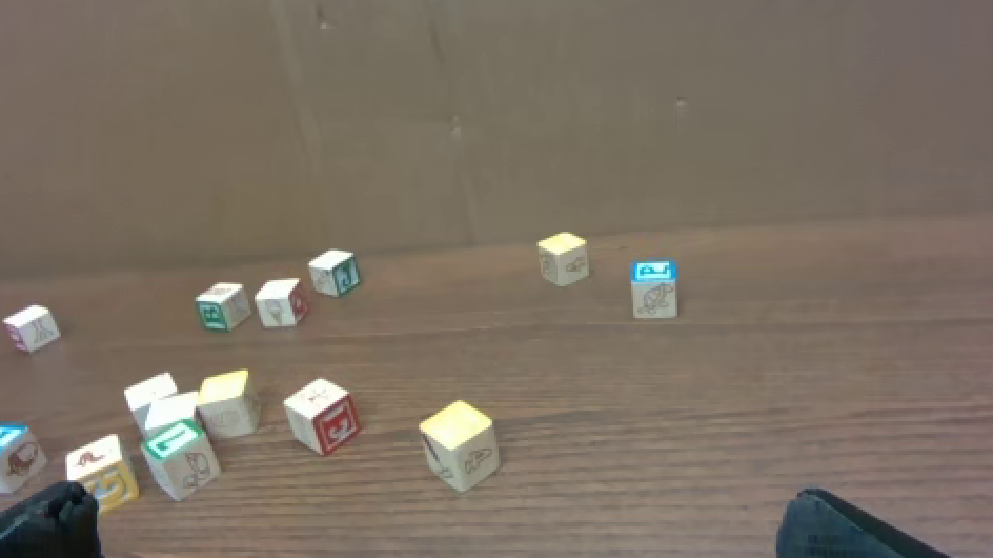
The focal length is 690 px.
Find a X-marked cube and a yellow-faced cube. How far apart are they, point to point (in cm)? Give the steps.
X-marked cube: pixel (457, 430), depth ~ 35.5 cm
Yellow-faced cube: pixel (97, 464), depth ~ 39.1 cm
Difference across the image ~ 20.9 cm
Depth difference = 39.1 - 35.5 = 3.6 cm
Total distance = sqrt(difference across the image**2 + depth difference**2) = sqrt(20.9**2 + 3.6**2) = 21.2 cm
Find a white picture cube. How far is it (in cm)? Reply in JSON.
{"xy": [5, 455], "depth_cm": 42.3}
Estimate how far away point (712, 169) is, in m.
0.57
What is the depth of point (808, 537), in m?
0.09
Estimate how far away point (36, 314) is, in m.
0.61
